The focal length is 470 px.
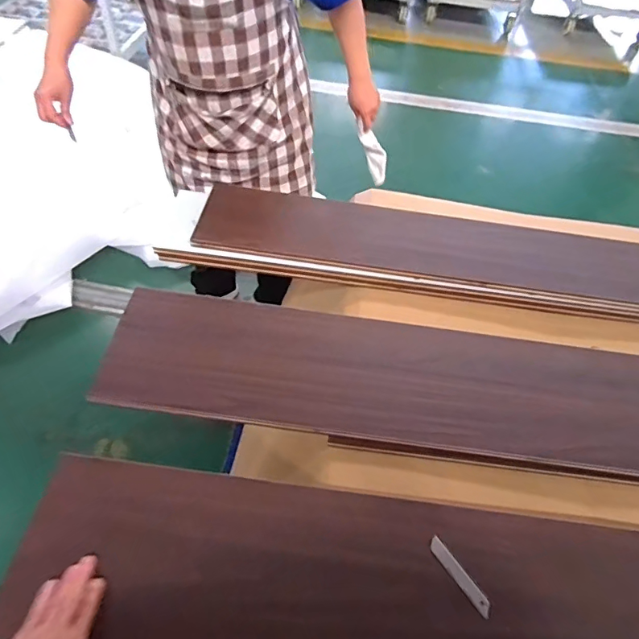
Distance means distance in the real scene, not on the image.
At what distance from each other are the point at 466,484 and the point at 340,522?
8.45 inches

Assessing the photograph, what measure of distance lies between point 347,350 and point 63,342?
1.305 metres

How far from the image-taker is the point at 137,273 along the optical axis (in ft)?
6.497

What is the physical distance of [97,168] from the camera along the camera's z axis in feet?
6.665

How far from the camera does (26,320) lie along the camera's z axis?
1690 mm

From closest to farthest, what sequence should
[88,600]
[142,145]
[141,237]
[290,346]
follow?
[88,600]
[290,346]
[141,237]
[142,145]

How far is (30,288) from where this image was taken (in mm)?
1698

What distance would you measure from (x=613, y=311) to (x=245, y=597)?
33.41 inches

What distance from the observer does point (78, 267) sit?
1.877 metres

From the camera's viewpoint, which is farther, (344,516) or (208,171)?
(208,171)

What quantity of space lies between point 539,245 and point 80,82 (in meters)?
2.082

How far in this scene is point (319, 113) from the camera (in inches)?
80.40

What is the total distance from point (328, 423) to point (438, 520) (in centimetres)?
20.4

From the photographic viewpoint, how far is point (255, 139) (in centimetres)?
117.2

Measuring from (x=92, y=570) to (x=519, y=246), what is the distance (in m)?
0.945

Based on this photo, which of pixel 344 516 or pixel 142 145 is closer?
pixel 344 516

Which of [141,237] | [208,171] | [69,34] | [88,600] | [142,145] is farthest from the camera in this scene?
[142,145]

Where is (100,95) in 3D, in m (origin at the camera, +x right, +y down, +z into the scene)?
(-0.979, -1.000, 2.101)

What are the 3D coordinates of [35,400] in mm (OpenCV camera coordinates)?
(-931, 265, 1541)

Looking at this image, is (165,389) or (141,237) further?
(141,237)

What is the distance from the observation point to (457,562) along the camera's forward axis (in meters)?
0.622

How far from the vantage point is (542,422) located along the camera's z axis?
30.37 inches

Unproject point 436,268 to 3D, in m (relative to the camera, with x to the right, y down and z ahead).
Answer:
(0.259, -0.113, 1.043)
